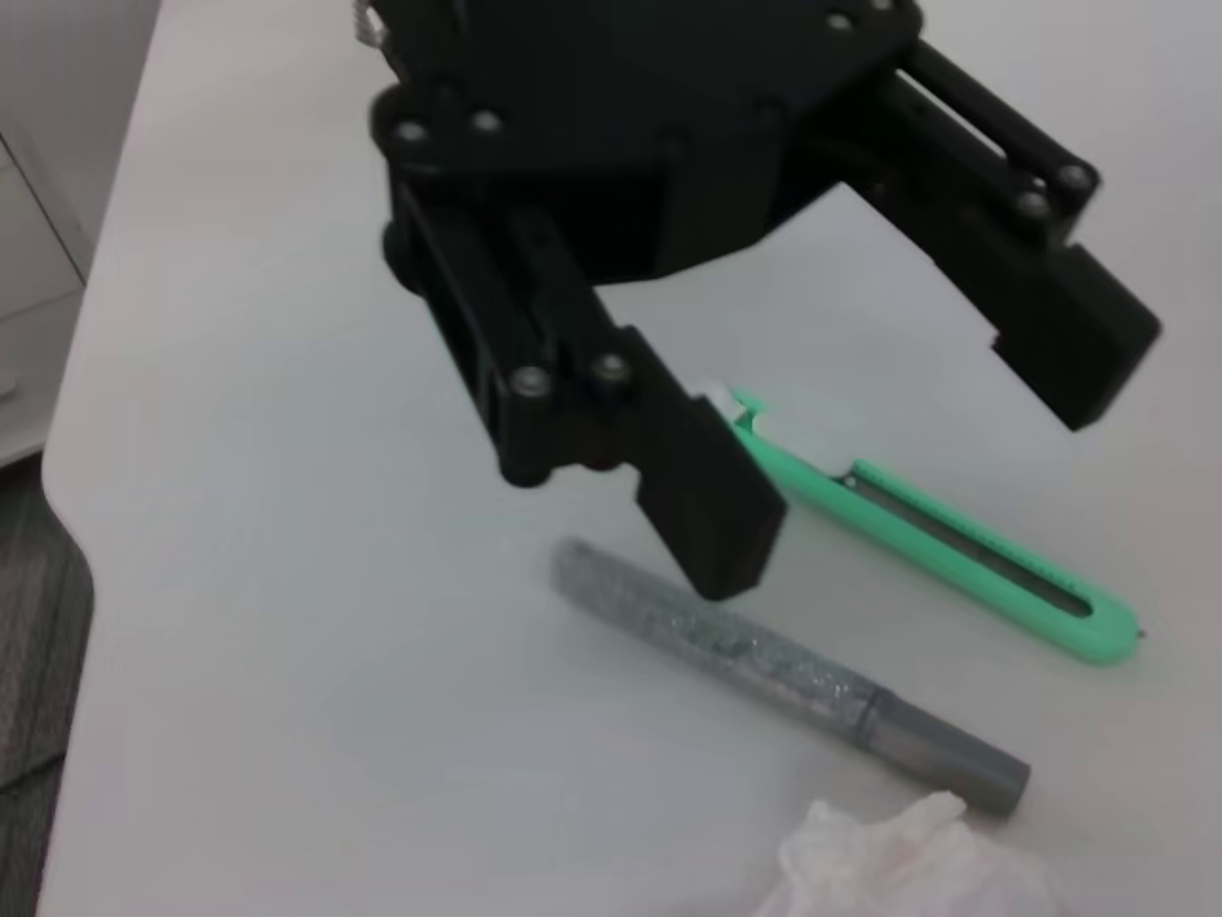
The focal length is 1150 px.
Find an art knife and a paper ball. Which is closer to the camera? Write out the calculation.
Art knife: pixel (938, 545), depth ≈ 27.5 cm
Paper ball: pixel (898, 872), depth ≈ 22.9 cm
Compare the depths: 22.9 < 27.5
Closer to the camera: paper ball
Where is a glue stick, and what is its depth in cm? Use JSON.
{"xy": [783, 669], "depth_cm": 24.9}
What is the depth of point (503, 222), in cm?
16.0
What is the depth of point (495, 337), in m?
0.146
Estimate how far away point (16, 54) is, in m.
0.648
